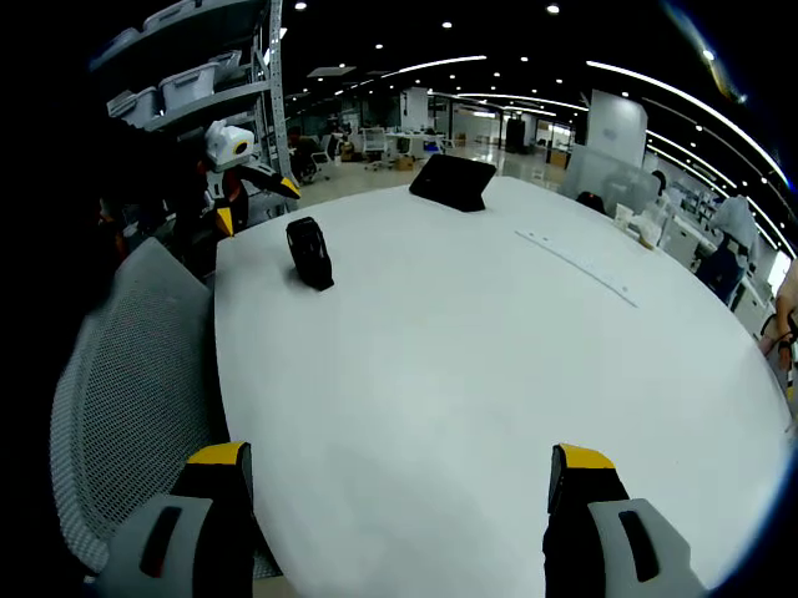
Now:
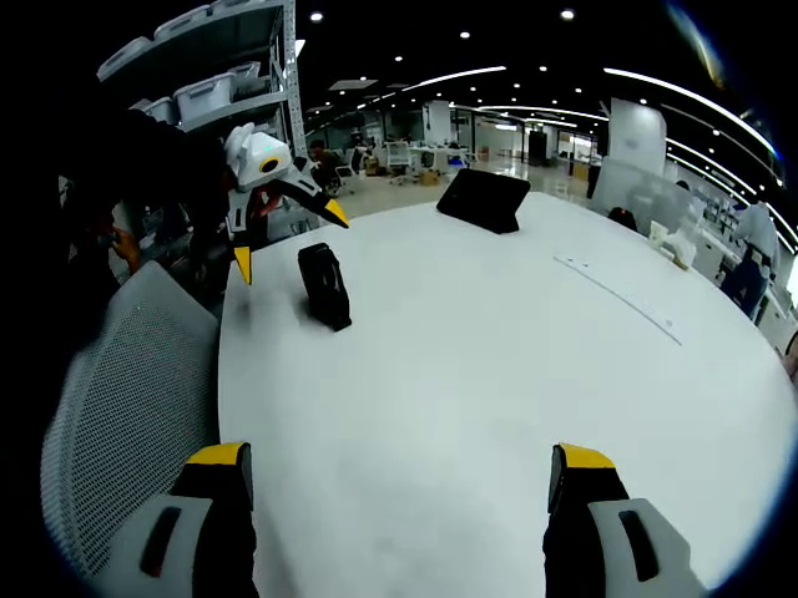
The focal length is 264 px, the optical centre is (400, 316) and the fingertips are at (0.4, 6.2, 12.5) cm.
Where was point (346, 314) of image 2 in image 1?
[329, 277]
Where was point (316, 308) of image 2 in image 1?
[302, 273]
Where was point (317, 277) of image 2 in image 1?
[304, 245]
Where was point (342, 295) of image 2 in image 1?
[325, 261]
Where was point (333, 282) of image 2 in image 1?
[318, 248]
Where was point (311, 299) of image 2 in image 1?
[297, 266]
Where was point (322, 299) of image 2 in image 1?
[307, 265]
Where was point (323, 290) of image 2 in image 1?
[309, 257]
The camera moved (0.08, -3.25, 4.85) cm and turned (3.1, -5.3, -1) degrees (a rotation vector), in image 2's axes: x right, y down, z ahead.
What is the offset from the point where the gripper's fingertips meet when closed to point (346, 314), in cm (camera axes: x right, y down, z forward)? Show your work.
Same point in image 1: (329, 277)
Lens distortion: small
With the camera's turn undone = (329, 277) rotated by (-3.1, 5.3, 1) degrees = (356, 291)
Shift in y = 291 - 314 = -23 px
Pixels from centre = 291 - 316 = -25 px
Depth = (focal length × move down - pixels from centre × move ahead) / shift = (264 × (-3.25) - (-25) × 4.85) / (-23) = (-858 - (-121.25)) / (-23) = -736.75 / (-23) = 32.0 cm
Right of the camera ≈ -6.7 cm
Down from the camera ≈ -0.2 cm
From the fingertips = (right, down, depth) - fingertips = (-6.7, -0.2, 32.0) - (0.4, 6.2, 12.5) = (-7.1, -6.4, 19.5) cm
If I closed now, would that point be between the fingertips? no
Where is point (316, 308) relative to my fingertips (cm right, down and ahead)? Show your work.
Same point in image 1: (302, 273)
Lens distortion: too large to triangulate
Depth by eye ≈ 32.0 cm
Right of the camera ≈ -10.6 cm
Down from the camera ≈ -1.0 cm
From the fingertips = (right, down, depth) - fingertips = (-10.6, -1.0, 32.0) - (0.4, 6.2, 12.5) = (-11.0, -7.2, 19.5) cm
If I closed now, would that point be between the fingertips? no
